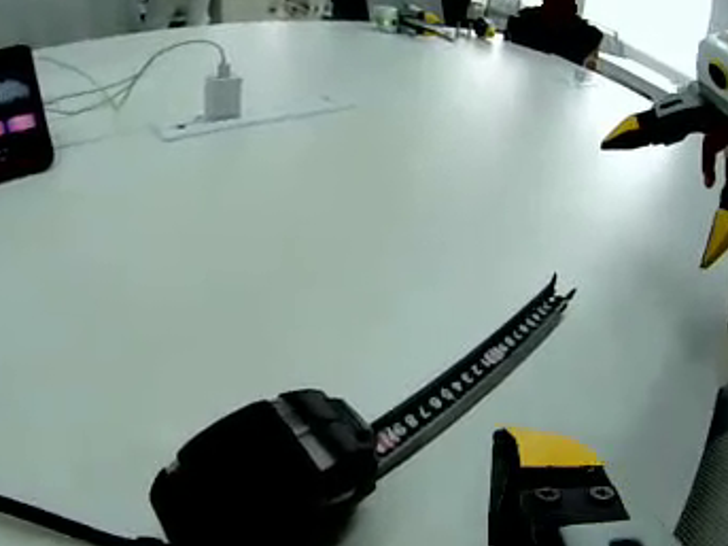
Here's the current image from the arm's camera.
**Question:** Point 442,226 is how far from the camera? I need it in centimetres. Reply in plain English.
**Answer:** Point 442,226 appears at a camera distance of 42.1cm.

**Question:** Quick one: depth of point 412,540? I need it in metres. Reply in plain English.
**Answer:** The distance between the lens and point 412,540 is 0.200m.

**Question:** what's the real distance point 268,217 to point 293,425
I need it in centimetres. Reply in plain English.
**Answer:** The direct distance between point 268,217 and point 293,425 works out to 26.2cm.

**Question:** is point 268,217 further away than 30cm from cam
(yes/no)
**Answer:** yes

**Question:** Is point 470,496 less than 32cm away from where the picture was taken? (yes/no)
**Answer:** yes

